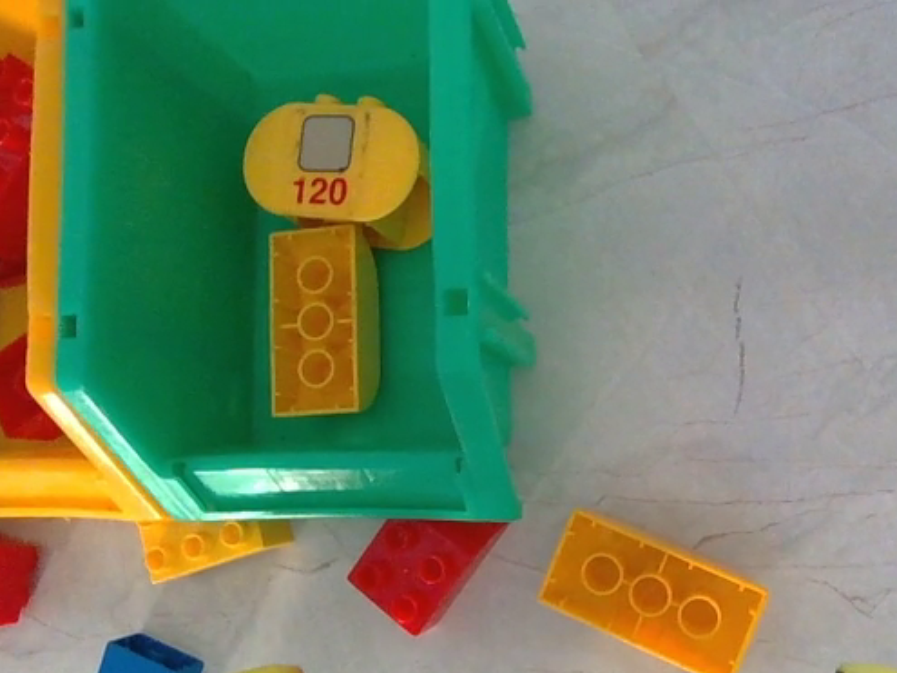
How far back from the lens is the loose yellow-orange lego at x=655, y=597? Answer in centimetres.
Approx. 21.8 centimetres.
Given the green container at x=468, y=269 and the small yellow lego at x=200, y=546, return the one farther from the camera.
The small yellow lego.
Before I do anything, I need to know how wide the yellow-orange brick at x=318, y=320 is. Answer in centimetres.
Approx. 3.6 centimetres.
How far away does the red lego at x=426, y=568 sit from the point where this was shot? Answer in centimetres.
Approx. 23.1 centimetres.
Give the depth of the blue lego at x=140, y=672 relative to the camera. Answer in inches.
Approx. 10.2 inches.
